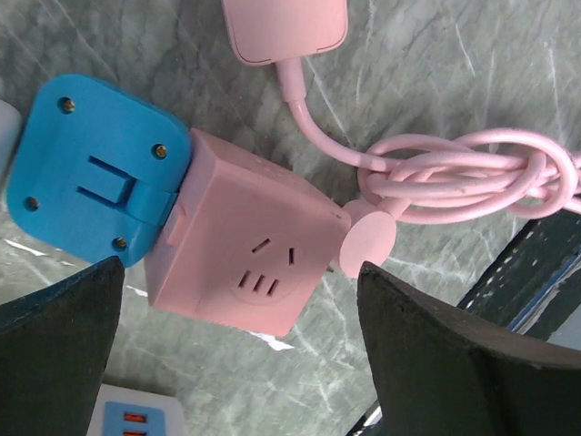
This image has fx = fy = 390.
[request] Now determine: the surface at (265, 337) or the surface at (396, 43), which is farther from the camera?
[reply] The surface at (265, 337)
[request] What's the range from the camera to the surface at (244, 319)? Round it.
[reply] Roughly 6 inches
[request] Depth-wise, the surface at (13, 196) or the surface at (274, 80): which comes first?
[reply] The surface at (13, 196)
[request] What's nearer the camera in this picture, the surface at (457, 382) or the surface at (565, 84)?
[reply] The surface at (457, 382)
